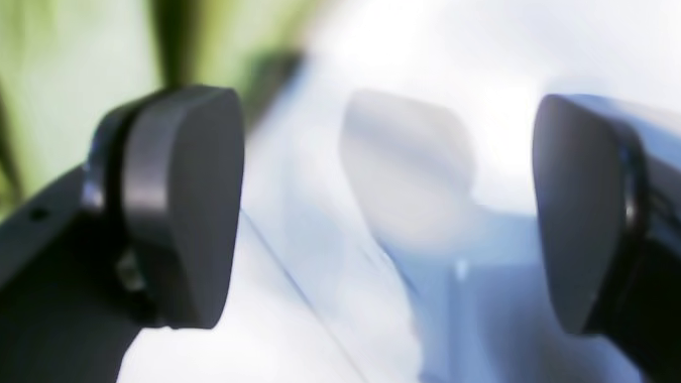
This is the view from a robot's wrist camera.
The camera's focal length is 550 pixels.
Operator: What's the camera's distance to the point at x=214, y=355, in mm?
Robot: roughly 206 millimeters
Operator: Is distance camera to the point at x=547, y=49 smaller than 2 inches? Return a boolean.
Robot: false
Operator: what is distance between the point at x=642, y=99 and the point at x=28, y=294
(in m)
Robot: roughly 0.106 meters
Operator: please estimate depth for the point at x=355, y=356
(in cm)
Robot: roughly 16.7 centimeters
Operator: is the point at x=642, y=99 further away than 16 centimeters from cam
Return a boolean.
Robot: false
